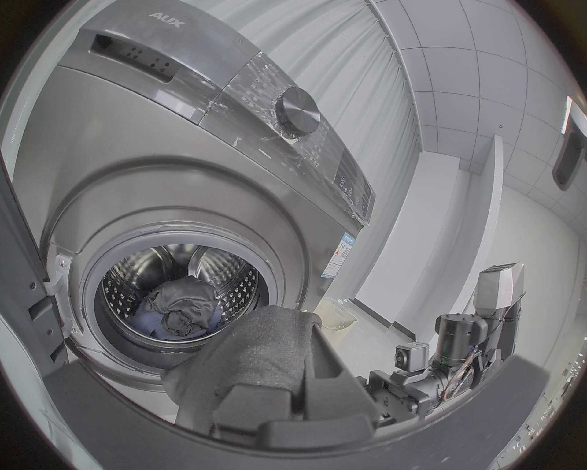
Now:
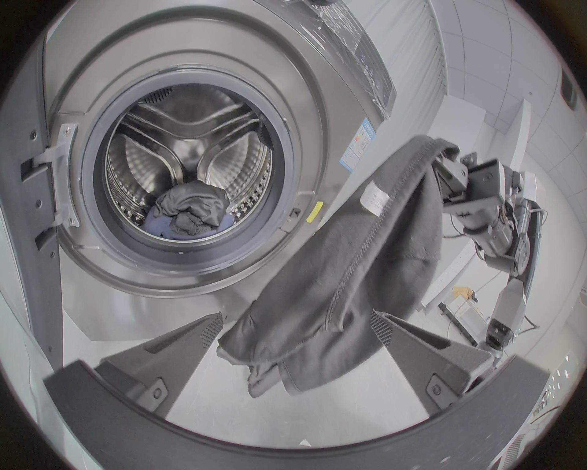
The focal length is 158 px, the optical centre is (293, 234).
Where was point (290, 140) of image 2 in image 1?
[273, 274]
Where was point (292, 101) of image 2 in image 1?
[274, 242]
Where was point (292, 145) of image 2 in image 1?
[274, 277]
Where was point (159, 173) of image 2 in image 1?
[151, 261]
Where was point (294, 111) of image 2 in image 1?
[276, 249]
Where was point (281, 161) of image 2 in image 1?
[265, 287]
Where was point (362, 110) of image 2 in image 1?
[342, 227]
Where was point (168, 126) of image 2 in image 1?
hidden
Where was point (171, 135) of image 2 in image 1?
hidden
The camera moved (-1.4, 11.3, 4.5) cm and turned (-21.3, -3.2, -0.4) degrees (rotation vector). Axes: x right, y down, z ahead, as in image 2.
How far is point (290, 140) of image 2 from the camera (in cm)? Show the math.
Match in image 1: (273, 274)
Lens distortion: too large to triangulate
Depth ≈ 22.5 cm
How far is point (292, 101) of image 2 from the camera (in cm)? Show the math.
Match in image 1: (274, 242)
Lens distortion: too large to triangulate
Depth ≈ 18.6 cm
